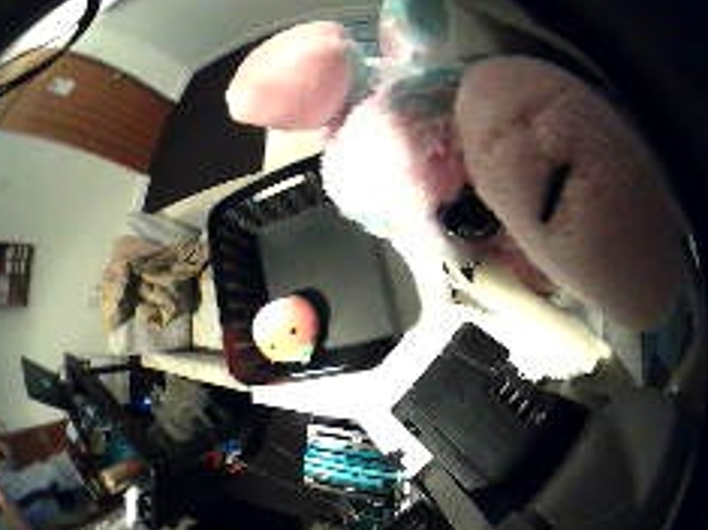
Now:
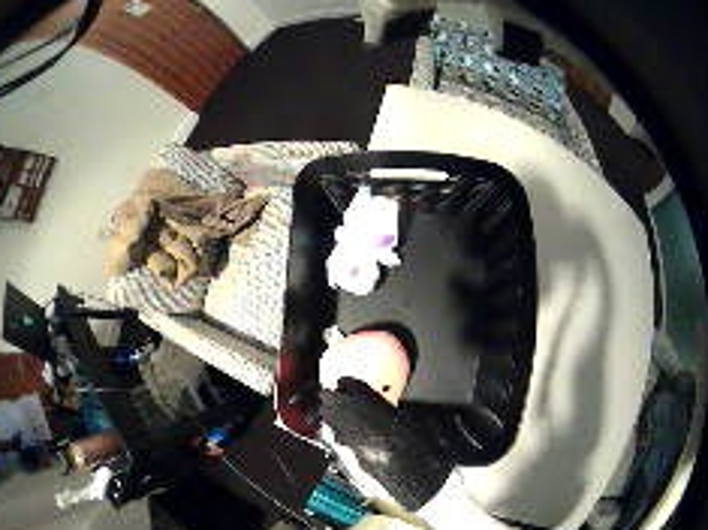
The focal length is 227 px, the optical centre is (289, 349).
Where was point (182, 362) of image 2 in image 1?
[187, 392]
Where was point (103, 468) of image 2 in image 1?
[132, 487]
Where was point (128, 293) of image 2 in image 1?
[126, 344]
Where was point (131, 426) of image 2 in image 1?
[151, 447]
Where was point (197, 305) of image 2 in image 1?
[186, 339]
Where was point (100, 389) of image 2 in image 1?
[120, 425]
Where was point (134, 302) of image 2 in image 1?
[133, 350]
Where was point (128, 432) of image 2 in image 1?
[149, 452]
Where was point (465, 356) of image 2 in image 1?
[370, 298]
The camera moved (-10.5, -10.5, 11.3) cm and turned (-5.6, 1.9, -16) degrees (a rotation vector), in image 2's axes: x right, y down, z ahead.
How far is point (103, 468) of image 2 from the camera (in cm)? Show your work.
Same point in image 1: (132, 487)
Lens distortion: too large to triangulate
Depth by eye ≈ 48.4 cm
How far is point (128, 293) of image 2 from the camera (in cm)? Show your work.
Same point in image 1: (126, 344)
Lens distortion: too large to triangulate
Depth by eye ≈ 68.0 cm
